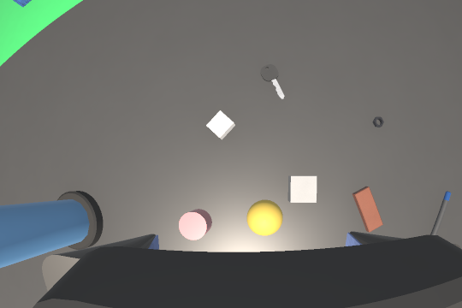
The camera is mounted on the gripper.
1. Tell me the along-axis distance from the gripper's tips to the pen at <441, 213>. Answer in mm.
149 millimetres
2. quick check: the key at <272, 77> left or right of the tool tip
right
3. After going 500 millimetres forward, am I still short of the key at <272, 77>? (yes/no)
no
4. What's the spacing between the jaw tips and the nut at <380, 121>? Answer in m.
0.281 metres
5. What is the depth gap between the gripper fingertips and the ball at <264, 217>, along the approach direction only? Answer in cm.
15.6 centimetres
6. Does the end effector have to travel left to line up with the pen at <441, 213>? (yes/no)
no
